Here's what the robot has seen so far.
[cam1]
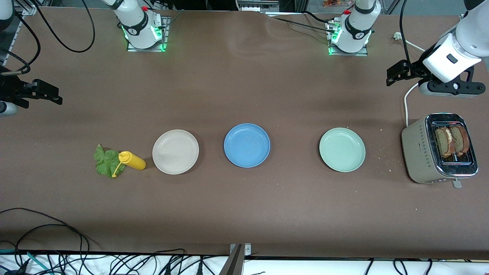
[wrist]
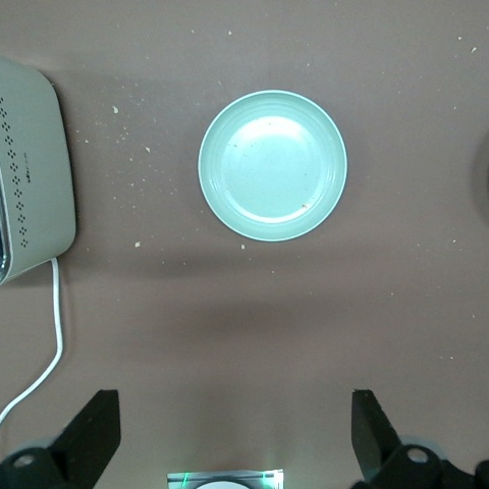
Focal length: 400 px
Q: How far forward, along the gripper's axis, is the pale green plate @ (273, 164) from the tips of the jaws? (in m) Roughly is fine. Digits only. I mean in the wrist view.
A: 0.39
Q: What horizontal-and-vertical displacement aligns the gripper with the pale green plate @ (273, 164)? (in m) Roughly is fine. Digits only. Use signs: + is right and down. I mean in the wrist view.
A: [+0.03, -0.14]
